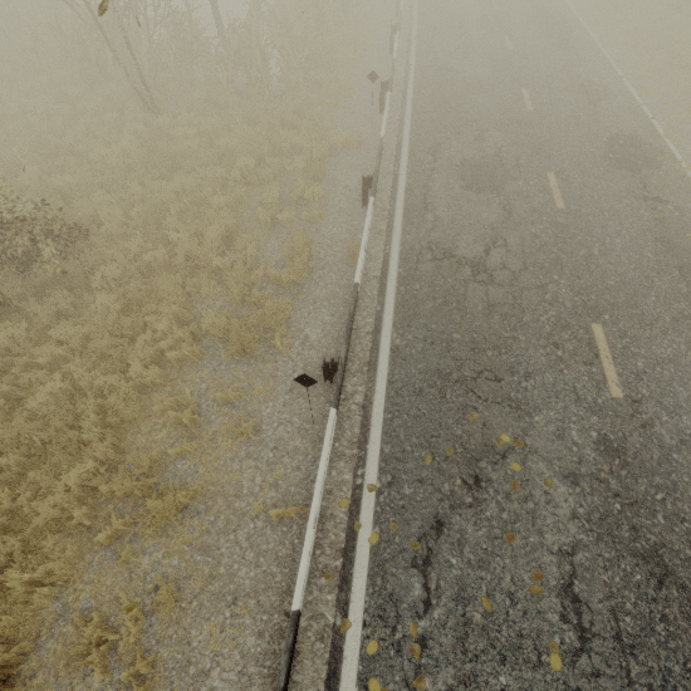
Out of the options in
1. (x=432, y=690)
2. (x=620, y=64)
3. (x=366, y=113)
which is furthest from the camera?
(x=620, y=64)

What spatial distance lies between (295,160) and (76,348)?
6.60m

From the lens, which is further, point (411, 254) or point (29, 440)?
point (411, 254)

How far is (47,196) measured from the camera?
1002 cm

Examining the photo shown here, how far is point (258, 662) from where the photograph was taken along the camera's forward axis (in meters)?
4.42

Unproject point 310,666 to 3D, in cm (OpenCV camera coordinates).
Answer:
(-38, 356, 435)

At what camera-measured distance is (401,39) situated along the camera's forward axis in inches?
664

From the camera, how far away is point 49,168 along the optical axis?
1085cm

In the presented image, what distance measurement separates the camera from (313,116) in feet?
40.3

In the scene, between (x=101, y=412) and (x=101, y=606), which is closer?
(x=101, y=606)

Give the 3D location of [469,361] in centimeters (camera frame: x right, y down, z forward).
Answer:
(206, 27, 659)

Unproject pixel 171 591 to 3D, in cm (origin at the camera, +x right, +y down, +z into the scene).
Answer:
(-207, 294, 477)

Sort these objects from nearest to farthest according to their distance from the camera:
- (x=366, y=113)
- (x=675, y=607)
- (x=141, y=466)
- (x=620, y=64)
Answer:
(x=675, y=607), (x=141, y=466), (x=366, y=113), (x=620, y=64)

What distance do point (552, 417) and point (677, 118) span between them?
12.3 metres

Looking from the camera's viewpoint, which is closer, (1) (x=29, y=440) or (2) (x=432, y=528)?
(2) (x=432, y=528)

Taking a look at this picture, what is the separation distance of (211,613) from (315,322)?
4684 mm

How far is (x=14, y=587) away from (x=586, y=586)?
22.3ft

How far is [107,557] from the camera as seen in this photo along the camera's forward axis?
17.0 ft

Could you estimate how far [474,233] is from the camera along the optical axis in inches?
340

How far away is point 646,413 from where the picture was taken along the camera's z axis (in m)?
5.84

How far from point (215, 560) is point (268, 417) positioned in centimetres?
207

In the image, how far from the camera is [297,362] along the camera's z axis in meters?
6.96

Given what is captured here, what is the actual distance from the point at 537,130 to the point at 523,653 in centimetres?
1231
